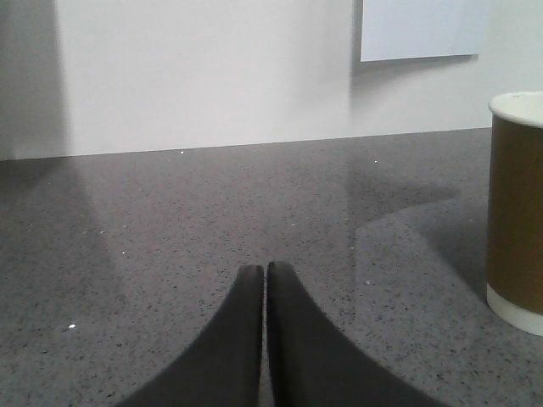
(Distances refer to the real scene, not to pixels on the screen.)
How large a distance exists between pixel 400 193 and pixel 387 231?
91 millimetres

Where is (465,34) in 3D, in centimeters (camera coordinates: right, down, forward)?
(29.0, -21.7, 60.0)

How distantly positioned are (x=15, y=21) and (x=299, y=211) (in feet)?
1.573

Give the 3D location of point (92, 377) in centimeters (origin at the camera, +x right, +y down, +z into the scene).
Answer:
(-9.3, 10.5, 23.1)

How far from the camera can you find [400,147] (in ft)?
1.946

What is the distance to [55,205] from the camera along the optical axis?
1.518 ft

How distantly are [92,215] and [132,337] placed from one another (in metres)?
0.207

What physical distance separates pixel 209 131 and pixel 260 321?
57.3 centimetres

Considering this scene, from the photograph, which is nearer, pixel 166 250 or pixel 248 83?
pixel 166 250

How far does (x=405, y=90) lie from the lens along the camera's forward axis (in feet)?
2.074

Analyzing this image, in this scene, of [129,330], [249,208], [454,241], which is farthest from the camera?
[249,208]

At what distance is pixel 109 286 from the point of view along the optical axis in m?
0.311

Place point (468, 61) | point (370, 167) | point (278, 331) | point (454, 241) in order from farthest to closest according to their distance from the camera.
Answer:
point (468, 61)
point (370, 167)
point (454, 241)
point (278, 331)

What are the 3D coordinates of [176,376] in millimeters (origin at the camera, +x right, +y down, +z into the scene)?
(-14, 30, 66)

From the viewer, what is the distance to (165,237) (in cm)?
37.8

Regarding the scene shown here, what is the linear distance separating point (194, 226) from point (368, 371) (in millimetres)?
337

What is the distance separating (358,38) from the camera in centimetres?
60.4

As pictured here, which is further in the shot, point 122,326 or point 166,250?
point 166,250

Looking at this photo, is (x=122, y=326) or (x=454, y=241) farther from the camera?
(x=454, y=241)

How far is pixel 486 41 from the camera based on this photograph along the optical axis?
61.1cm

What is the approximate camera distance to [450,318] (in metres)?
0.262

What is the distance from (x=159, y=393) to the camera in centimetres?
6.1

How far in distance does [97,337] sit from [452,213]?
12.64 inches
